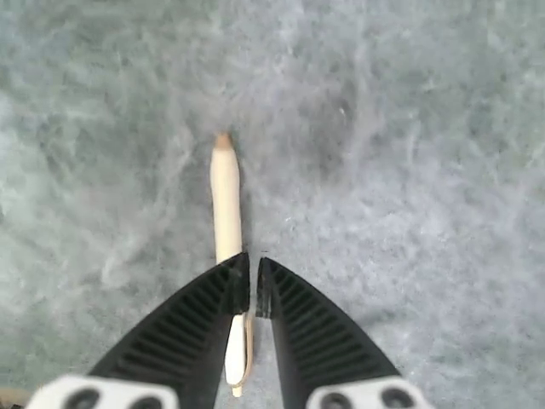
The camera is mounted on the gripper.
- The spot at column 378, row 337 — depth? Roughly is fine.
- 0.20 m
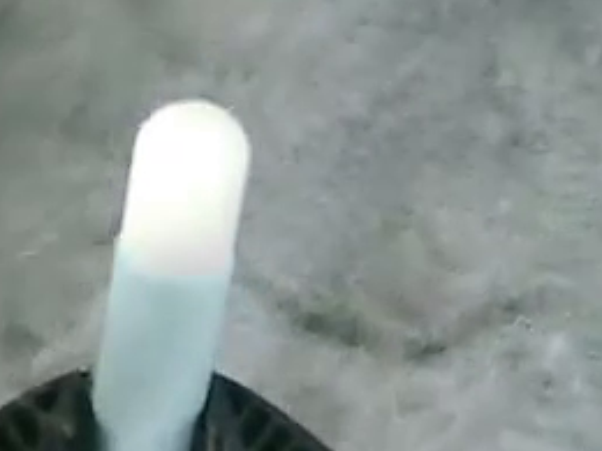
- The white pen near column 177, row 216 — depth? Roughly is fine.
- 0.11 m
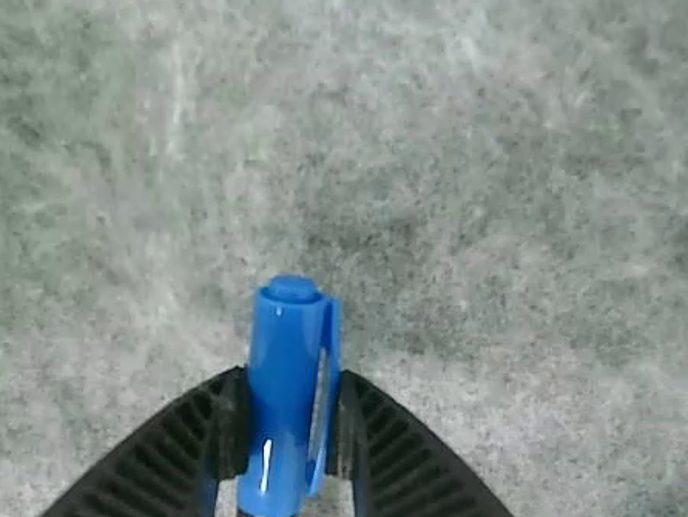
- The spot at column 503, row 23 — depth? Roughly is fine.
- 0.12 m
